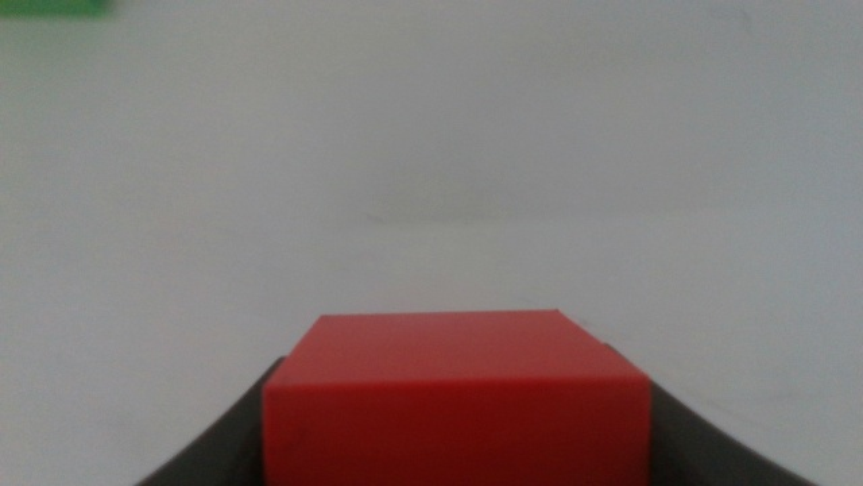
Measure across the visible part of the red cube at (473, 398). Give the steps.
True size ≈ 6.0 cm
Edges: (263, 398), (650, 398)
Apparent size = 650 - 263 = 387 px
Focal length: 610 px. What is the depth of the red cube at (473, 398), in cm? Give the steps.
Distance = focal length × true size / apparent size = 610 × 6.0 / 387 = 9.5 cm
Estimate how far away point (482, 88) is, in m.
0.207
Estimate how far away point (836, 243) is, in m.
0.212
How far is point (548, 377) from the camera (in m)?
0.095
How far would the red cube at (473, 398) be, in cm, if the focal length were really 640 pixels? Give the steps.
Distance = focal length × true size / apparent size = 640 × 6.0 / 387 = 9.9 cm
